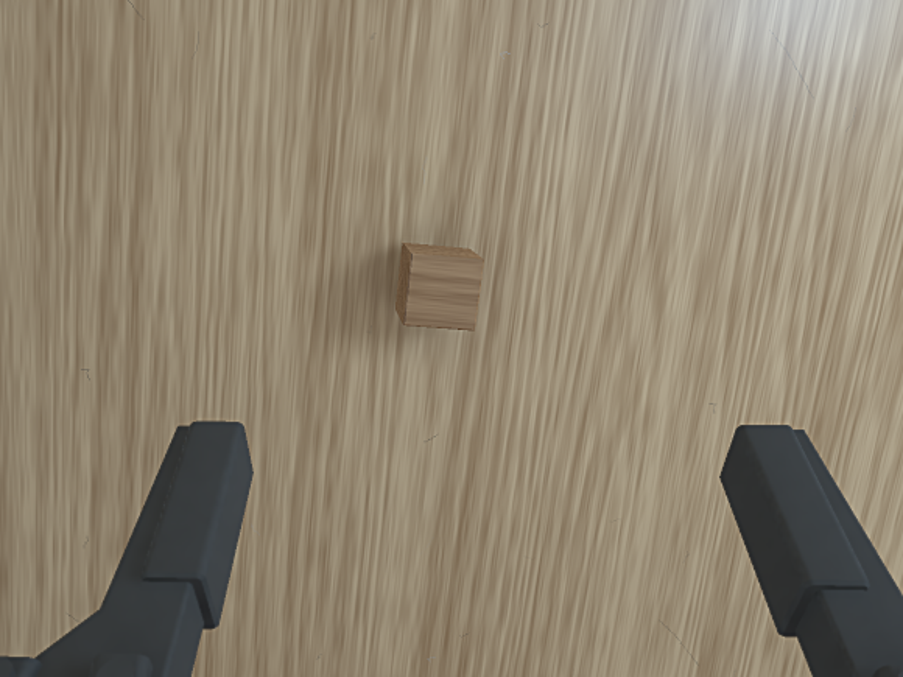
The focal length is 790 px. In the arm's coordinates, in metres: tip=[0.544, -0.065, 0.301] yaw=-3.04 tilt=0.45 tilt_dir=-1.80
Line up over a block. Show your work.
Block: at (438, 287)
Going straight down, the gripper lands at: (372, 248)
Error right in the image ~ 0.024 m
Error up in the image ~ -0.011 m
Image right, in the arm's axes = (cos(yaw), sin(yaw)) = (cos(-3.04), sin(-3.04)) = (-0.995, -0.101)
Image up, in the arm's axes = (-sin(yaw), cos(yaw)) = (0.101, -0.995)
Move = error right * image right + error up * image up = 0.024 * (-0.995, -0.101) + (-0.011) * (0.101, -0.995) = (-0.025, 0.009) m
Target = tip + move = (0.544, -0.065) + (-0.025, 0.009) = (0.519, -0.056) m
Length of the move = sqrt((-0.025)**2 + 0.009**2) = 0.027 m
Lined up already (within 0.02 m)? 0.027 >= 0.02, so no
